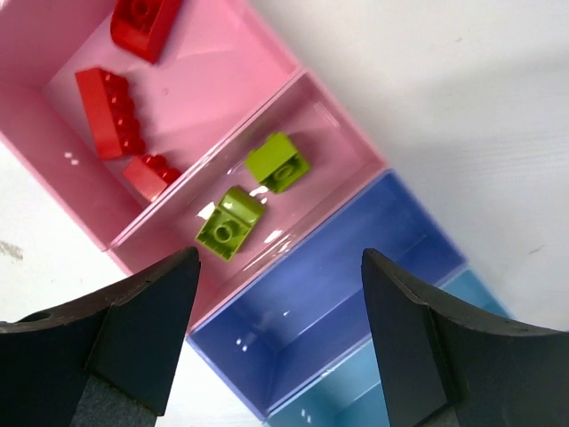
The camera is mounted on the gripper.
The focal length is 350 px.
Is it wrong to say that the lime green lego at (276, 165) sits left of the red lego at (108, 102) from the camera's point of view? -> yes
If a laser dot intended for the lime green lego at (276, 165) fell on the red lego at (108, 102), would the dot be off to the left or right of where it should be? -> left
